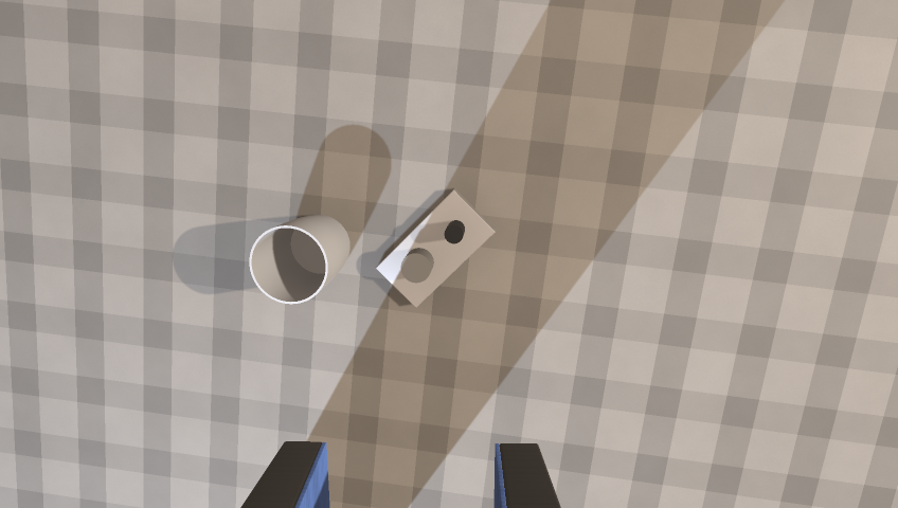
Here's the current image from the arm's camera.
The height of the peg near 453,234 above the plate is 19 millimeters.
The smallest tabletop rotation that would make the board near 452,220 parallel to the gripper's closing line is 45°.
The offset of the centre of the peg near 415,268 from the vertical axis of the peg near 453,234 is 30 millimeters.
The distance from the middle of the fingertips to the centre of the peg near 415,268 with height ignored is 31 millimeters.
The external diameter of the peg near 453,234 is 11 millimeters.
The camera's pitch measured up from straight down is 13°.
